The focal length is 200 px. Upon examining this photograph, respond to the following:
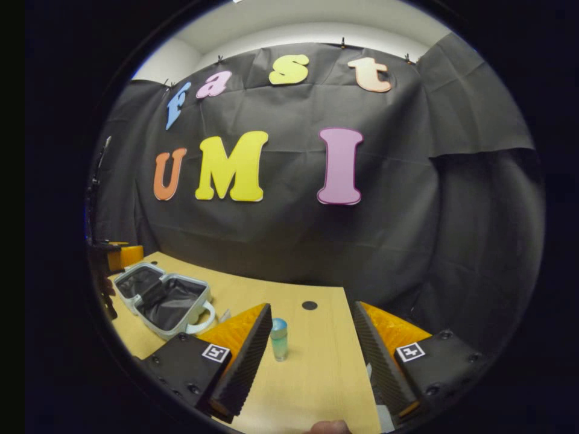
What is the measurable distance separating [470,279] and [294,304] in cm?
70.6

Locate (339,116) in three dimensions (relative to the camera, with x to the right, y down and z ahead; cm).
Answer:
(19.1, -47.6, 66.7)

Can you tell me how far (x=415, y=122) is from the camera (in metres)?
0.632

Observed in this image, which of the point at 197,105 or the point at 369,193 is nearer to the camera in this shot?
the point at 369,193

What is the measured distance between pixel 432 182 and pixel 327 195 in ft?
1.611

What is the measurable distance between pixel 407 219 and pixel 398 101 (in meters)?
0.623

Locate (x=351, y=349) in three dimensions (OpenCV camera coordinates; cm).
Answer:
(15.0, 41.4, 37.7)

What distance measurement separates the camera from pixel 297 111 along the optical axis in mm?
701

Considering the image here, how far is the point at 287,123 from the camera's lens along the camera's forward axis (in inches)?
27.90

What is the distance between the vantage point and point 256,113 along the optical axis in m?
0.733

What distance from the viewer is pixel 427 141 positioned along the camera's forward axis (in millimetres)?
634

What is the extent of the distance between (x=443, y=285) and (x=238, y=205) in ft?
3.240

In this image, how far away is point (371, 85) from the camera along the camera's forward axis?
0.627 m

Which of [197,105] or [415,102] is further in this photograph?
[197,105]

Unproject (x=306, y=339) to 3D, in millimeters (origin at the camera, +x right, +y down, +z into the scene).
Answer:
(33, 398, 437)

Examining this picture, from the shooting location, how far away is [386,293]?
73.7 cm

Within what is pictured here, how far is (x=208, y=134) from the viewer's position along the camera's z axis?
79.9 cm

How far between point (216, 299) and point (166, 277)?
0.759 feet

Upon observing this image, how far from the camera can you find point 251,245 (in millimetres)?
784

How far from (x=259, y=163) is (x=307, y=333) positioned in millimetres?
716
